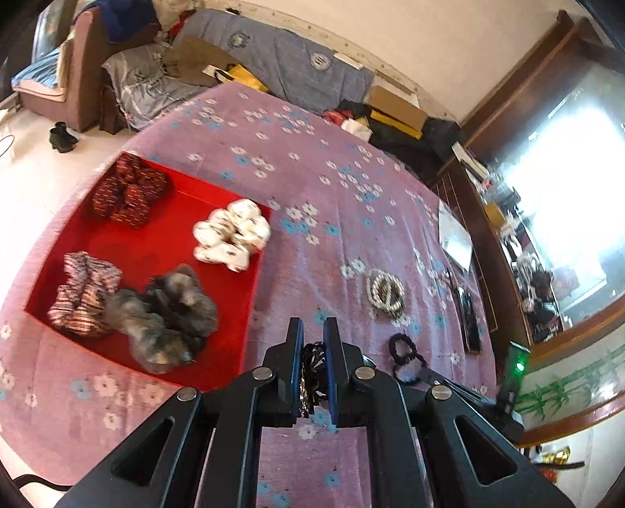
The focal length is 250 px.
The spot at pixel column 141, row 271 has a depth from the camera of 21.7 cm.
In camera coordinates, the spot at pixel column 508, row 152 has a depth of 101.8 cm.
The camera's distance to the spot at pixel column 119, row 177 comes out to 22.0 cm.
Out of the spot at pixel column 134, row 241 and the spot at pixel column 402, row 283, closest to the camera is the spot at pixel column 134, row 241.
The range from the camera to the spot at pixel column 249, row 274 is 27.9 cm.
